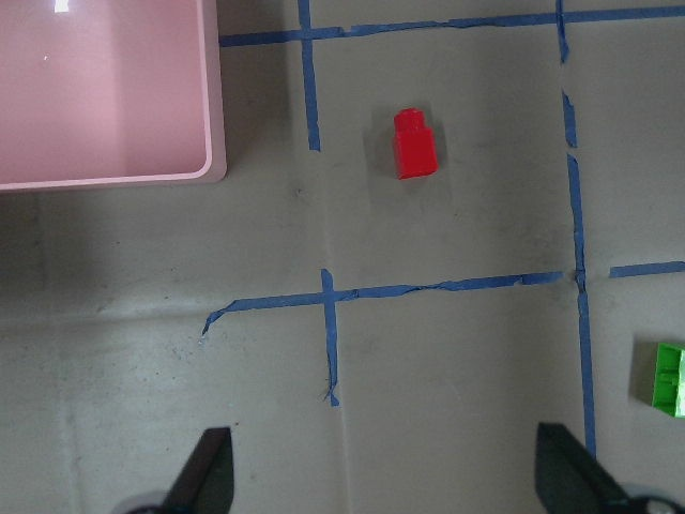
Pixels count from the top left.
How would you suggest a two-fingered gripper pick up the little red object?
Grip gently by its opposite sides.
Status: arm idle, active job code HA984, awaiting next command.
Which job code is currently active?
The active job code is HA984.
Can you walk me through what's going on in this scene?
A camera looks down past two dark gripper fingers at a grey surface marked with strips of blue tape. A pink bin sits in the upper left, a small red block-like piece lies near the top middle, and a green object is partly visible at the right edge.
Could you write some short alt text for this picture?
A robot gripper's view of a taped grey surface with a few colourful plastic items on it.
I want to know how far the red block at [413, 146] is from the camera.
42.6 centimetres
